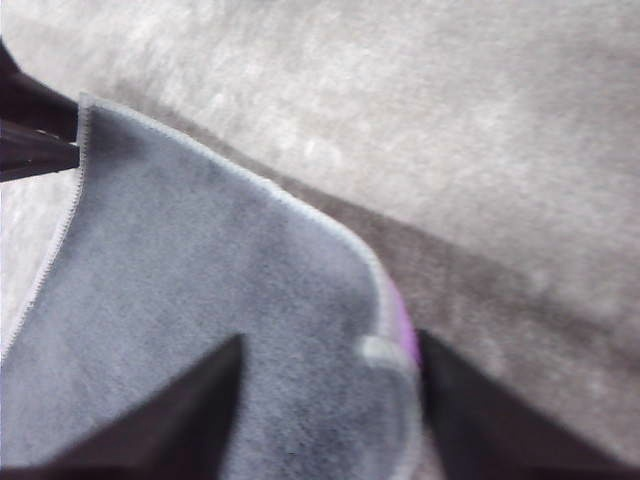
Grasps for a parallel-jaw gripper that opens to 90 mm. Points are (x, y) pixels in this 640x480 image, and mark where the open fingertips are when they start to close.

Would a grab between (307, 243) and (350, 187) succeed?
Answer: No

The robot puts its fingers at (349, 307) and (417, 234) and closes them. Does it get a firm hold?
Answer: Yes

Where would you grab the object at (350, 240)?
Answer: [[356, 297], [403, 234]]

